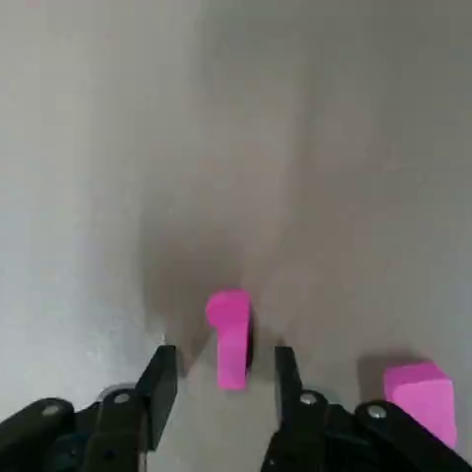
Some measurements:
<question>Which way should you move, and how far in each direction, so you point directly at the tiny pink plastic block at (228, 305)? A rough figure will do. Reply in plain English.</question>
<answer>Getting the TCP in line with the tiny pink plastic block at (228, 305) takes 0 centimeters right and 3 centimeters up.</answer>
